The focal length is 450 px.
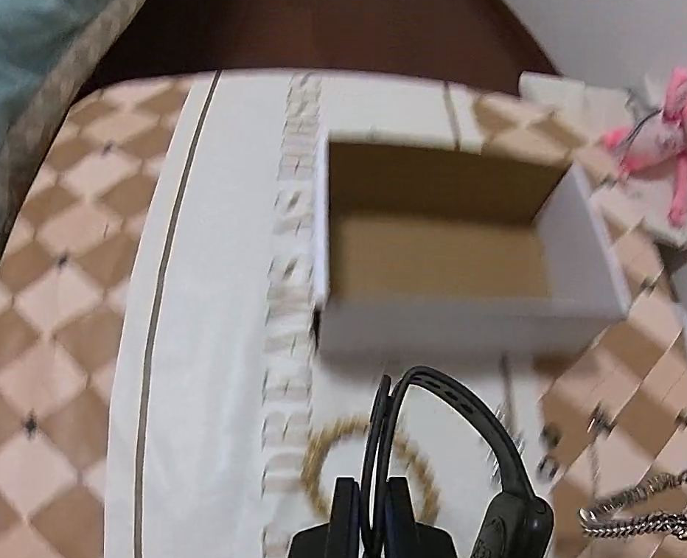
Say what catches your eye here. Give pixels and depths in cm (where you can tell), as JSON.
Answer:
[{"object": "open white cardboard box", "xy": [466, 321], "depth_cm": 23.9}, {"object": "black smartwatch", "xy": [511, 520], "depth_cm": 9.7}, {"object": "dark ring", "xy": [548, 438]}, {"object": "checkered brown-and-cream cloth", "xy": [68, 283], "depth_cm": 28.3}]

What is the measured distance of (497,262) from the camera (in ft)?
1.055

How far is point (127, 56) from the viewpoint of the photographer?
1207mm

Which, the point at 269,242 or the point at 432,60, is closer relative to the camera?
the point at 269,242

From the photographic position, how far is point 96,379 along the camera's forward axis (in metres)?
0.250

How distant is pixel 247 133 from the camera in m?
0.371

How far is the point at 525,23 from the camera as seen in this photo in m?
1.391

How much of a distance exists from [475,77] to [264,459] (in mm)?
1352

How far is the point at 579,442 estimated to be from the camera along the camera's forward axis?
10.09 inches

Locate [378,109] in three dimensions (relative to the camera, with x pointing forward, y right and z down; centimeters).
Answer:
(40.4, 3.1, -16.1)

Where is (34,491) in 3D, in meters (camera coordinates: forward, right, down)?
(0.208, -0.195, 0.118)

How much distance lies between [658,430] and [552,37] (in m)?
1.426

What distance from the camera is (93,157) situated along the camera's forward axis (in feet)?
1.147

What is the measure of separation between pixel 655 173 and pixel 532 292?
757mm

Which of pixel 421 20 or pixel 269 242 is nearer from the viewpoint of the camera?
pixel 269 242

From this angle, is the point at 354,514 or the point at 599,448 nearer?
the point at 354,514

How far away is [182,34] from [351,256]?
1.382 metres

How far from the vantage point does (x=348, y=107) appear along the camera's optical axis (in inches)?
15.76
